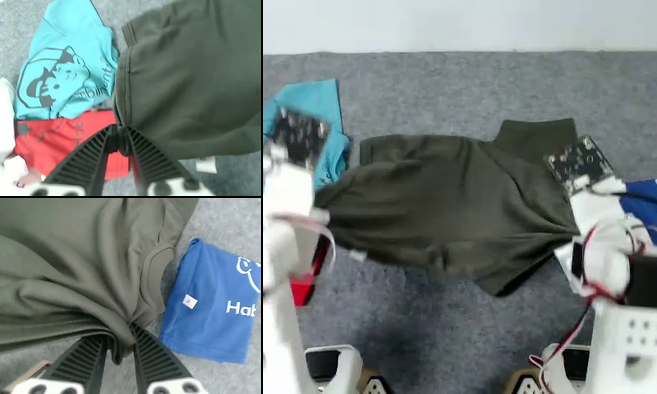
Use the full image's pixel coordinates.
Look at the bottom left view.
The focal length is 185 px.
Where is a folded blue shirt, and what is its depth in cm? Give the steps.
Location: (212, 309)
Opposite edges: (199, 357), (225, 251)
Size in the image = √((225 − 199)² + (357 − 251)²) = 109 px
Actual size ≈ 15.9 cm
Distance = focal length × actual size ÷ size in the image = 185 × 15.9 ÷ 109 = 27.0 cm
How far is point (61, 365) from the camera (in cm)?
8.6
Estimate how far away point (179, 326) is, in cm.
25.8
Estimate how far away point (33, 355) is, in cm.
24.7
